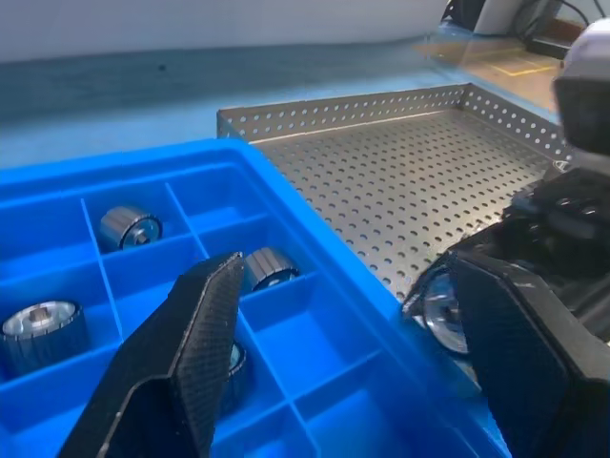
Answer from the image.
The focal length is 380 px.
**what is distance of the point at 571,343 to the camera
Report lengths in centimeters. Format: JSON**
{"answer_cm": 6.2}

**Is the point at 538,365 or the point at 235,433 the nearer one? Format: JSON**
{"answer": "point at 538,365"}

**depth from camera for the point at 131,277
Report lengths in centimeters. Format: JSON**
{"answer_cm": 20.1}

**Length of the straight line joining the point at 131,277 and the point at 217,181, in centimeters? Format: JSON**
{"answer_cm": 8.9}

